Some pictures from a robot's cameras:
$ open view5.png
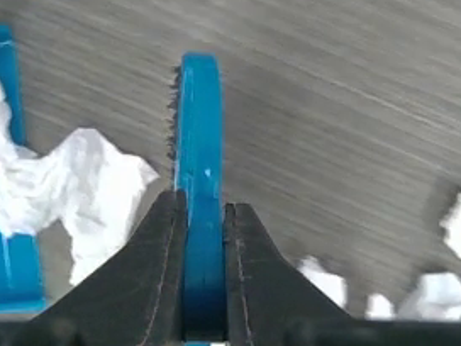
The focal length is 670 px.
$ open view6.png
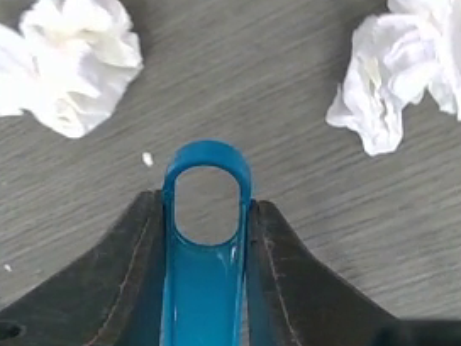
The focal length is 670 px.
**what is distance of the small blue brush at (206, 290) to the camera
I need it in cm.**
15.4 centimetres

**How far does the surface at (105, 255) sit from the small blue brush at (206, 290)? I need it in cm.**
4.9 centimetres

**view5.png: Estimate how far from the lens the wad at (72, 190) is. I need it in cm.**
29.6 centimetres

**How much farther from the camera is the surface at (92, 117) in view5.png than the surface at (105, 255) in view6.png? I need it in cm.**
19.1 centimetres

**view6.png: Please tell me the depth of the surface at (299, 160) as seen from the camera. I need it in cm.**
22.3 centimetres

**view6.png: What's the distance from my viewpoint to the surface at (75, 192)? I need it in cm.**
24.9 centimetres

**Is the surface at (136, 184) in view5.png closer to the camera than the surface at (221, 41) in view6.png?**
no

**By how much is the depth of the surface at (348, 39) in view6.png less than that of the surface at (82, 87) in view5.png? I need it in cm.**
9.3 centimetres

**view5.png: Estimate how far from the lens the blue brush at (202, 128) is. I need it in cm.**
13.4 centimetres

